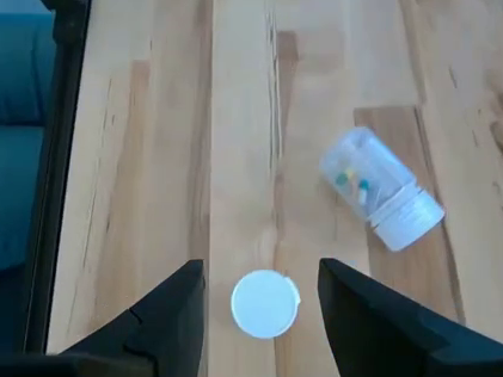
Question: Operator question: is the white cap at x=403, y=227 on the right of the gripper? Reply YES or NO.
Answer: YES.

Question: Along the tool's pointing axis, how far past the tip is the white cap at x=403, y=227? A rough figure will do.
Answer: Roughly 3 inches.

